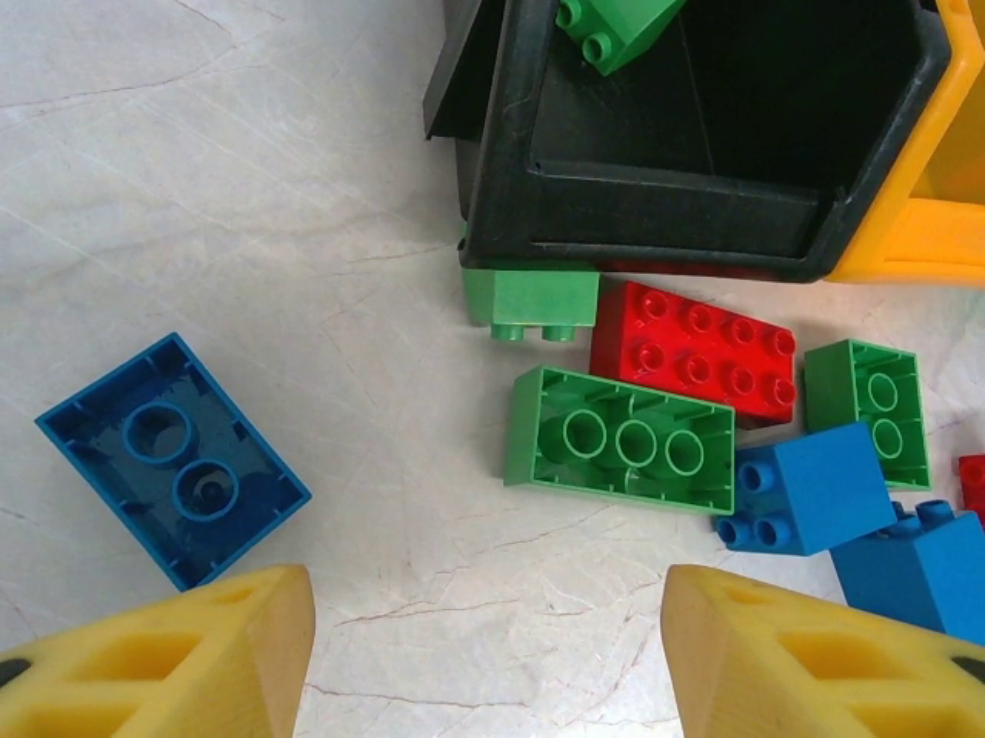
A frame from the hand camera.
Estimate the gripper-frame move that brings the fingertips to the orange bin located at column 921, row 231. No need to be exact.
Right: 0.14 m / up: 0.03 m / forward: 0.12 m
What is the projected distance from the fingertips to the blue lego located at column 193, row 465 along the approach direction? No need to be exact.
0.04 m
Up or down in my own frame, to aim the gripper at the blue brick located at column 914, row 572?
Down
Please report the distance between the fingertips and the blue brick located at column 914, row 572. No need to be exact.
0.16 m
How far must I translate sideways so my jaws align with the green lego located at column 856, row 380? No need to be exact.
Right: 0.12 m
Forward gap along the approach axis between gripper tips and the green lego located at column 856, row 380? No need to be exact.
0.11 m
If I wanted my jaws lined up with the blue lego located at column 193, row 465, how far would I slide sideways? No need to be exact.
Left: 0.06 m
